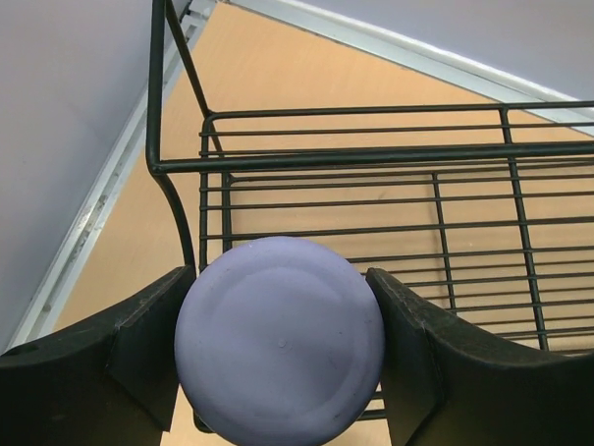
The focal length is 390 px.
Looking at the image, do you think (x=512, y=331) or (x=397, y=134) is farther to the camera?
(x=397, y=134)

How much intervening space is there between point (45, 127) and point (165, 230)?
0.137 metres

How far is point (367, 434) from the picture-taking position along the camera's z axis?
0.344 metres

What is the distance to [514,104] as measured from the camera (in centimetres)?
28.1

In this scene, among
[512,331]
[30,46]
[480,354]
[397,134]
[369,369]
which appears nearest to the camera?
[480,354]

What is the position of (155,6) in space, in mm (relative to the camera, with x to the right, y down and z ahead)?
(-58, -89, 159)

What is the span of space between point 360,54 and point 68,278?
0.399 metres

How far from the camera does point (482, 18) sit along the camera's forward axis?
0.401m

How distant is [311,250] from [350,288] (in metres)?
0.015

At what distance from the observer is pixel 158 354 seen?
11.3 cm

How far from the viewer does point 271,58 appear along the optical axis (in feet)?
1.434

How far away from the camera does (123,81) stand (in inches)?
16.50

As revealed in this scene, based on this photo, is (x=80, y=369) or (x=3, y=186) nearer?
(x=80, y=369)

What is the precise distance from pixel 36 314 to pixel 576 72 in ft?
2.030

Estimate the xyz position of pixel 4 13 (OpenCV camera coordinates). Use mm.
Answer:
(-201, -144, 266)

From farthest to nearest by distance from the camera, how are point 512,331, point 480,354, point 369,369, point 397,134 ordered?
point 397,134, point 512,331, point 369,369, point 480,354

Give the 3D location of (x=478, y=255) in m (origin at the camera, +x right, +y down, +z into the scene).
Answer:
(0.186, 0.034, 0.392)

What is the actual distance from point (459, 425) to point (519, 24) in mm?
445

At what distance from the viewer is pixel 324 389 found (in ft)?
0.331

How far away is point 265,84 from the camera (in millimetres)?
428

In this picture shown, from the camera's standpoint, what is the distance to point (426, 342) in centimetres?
8.7

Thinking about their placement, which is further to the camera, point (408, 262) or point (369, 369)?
point (408, 262)

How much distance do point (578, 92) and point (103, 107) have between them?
0.526 metres
